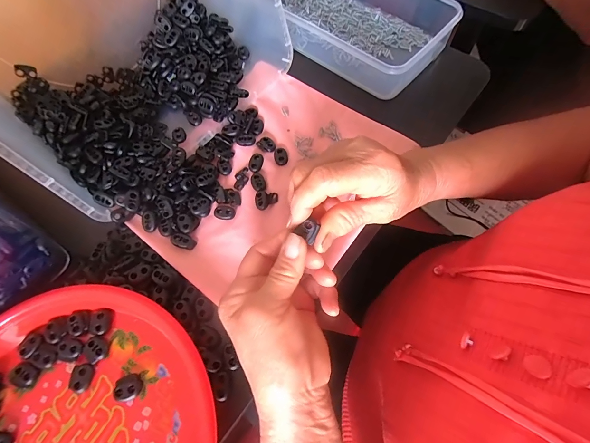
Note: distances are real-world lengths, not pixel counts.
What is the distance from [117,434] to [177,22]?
430 mm

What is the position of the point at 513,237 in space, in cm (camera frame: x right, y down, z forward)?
(17.4, 1.3, 24.7)

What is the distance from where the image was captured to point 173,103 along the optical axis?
0.376 m

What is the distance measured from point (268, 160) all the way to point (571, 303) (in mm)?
281

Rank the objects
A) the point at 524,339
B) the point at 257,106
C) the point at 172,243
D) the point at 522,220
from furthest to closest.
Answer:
the point at 257,106 > the point at 172,243 > the point at 522,220 > the point at 524,339

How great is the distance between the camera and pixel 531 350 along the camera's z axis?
0.192 meters

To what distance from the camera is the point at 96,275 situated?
0.972 ft

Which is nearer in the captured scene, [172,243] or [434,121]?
[172,243]

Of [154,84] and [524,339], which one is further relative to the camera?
[154,84]

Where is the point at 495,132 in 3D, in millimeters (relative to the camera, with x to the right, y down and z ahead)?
(202, -90, 314)

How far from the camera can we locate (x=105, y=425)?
0.250 m

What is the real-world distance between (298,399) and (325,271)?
3.59 inches

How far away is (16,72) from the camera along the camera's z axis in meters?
0.314

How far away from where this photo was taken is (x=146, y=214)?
1.010 feet

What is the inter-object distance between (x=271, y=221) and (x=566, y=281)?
23.3cm

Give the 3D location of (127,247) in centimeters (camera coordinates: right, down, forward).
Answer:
(-16.9, 2.6, 31.2)

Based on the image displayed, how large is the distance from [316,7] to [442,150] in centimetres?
29.5

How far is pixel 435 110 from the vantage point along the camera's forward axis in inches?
16.45

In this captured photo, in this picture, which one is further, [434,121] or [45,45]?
[434,121]

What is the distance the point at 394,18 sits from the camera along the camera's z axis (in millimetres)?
422

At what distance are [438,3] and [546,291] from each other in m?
0.359

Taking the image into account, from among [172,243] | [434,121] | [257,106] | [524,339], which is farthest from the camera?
[434,121]

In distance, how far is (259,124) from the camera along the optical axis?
1.203ft
